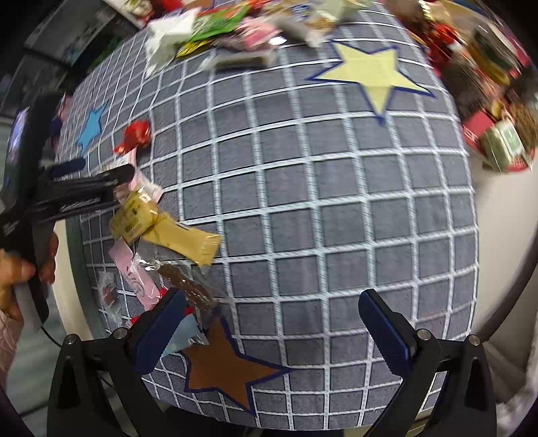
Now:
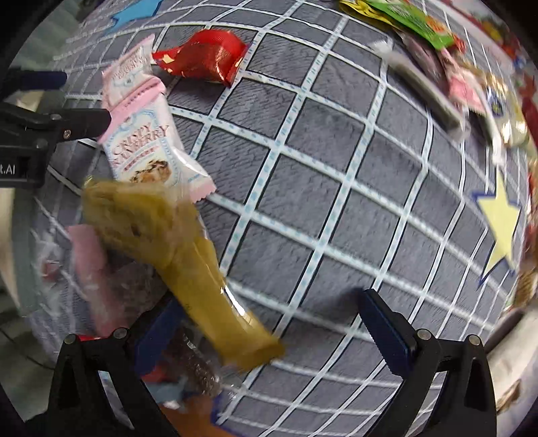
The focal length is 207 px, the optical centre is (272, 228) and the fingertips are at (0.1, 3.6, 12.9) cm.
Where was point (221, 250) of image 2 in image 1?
[177, 210]
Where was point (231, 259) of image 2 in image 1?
[182, 210]
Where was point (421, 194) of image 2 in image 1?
[260, 112]
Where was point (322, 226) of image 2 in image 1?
[212, 168]
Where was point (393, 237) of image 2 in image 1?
[254, 145]
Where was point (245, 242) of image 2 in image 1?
[185, 198]
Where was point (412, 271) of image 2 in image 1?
[283, 152]
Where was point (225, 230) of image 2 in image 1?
[174, 200]
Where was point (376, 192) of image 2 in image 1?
[231, 134]
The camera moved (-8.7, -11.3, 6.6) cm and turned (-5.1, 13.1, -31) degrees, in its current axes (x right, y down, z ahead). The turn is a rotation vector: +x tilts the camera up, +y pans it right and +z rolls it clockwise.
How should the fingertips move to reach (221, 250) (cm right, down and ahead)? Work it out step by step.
Match in image 1: (177, 210)
Lens distortion: too large to triangulate
Depth by eye ~ 11.5 cm
Right of the camera = (x - centre x) * depth / focal length = (221 - 272) * 11.5 / 207 = -2.8 cm
Down from the camera = (y - centre y) * depth / focal length = (250 - 228) * 11.5 / 207 = 1.2 cm
Offset = (right, down, depth) - fingertips = (-2.8, 1.2, 11.5) - (0.1, 3.6, 12.9) = (-2.9, -2.4, -1.4) cm
Is that point where the fingertips would close? no
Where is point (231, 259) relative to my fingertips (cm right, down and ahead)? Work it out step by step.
Match in image 1: (182, 210)
Lens distortion: small
Without the rotation = (182, 210) rotated by (5.1, -13.1, 31) degrees = (150, 124)
Parallax in y = 124 - 259 = -135 px
Pixels from centre = 124 - 228 = -104 px
Depth = (focal length * move down - pixels from centre * move ahead) / parallax = (207 * (-11.3) - (-104) * 6.6) / (-135) = (-2339.1 - (-686.4)) / (-135) = -1652.7 / (-135) = 12.2 cm
Right of the camera = (x - centre x) * depth / focal length = (231 - 272) * 12.2 / 207 = -2.4 cm
Down from the camera = (y - centre y) * depth / focal length = (259 - 228) * 12.2 / 207 = 1.8 cm
Offset = (right, down, depth) - fingertips = (-2.4, 1.8, 12.2) - (0.1, 3.6, 12.9) = (-2.5, -1.8, -0.7) cm
Is that point where the fingertips would close? no
